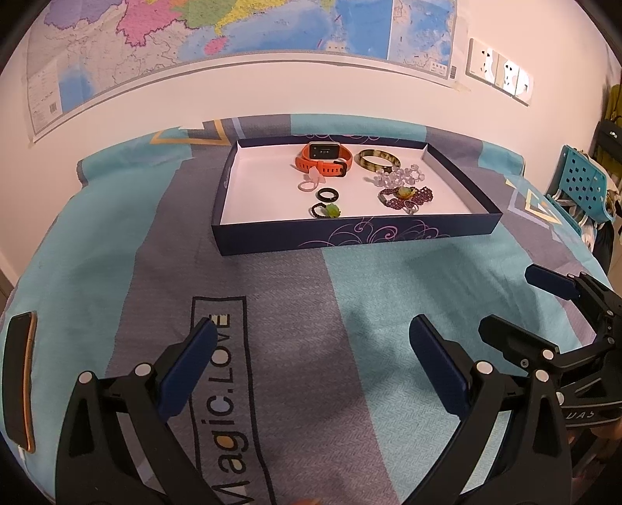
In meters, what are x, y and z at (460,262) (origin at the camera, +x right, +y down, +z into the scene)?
(0.140, 0.011, 0.196)

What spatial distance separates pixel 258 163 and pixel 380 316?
243 millimetres

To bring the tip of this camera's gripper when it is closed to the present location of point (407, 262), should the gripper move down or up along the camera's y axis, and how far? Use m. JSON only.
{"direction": "up", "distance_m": 0.025}

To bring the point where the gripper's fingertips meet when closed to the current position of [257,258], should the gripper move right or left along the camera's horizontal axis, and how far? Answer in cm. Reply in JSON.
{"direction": "left", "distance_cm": 4.3}

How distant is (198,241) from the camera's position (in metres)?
0.20

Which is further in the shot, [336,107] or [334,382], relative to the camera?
[336,107]

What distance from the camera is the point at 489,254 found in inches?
8.06

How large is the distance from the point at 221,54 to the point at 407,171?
329 mm

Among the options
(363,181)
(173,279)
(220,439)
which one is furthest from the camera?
(363,181)

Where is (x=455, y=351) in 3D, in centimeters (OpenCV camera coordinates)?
(5.4, 3.8, 7.3)

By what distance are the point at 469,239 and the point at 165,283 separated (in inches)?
11.55

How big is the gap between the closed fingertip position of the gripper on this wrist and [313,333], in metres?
0.02

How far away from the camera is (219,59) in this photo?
25.9 centimetres

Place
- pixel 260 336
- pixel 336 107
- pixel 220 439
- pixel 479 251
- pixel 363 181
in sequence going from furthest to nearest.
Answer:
pixel 336 107
pixel 363 181
pixel 479 251
pixel 260 336
pixel 220 439

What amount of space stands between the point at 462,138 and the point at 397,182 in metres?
0.30

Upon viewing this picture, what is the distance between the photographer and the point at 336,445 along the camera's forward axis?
0.317ft

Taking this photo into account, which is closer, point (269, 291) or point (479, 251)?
point (269, 291)

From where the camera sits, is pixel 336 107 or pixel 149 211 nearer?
pixel 149 211

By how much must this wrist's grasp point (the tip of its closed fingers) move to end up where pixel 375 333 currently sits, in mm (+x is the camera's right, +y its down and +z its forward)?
(42, 20, 17)

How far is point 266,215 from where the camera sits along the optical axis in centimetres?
22.2

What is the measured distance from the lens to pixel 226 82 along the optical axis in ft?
0.95

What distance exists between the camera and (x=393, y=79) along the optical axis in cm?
31.9

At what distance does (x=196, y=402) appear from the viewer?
10.6 centimetres

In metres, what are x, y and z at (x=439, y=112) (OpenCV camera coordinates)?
(0.249, -0.273, 0.364)

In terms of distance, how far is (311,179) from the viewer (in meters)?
0.26

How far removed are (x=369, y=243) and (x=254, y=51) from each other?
334 millimetres

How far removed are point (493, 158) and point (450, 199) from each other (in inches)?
13.07
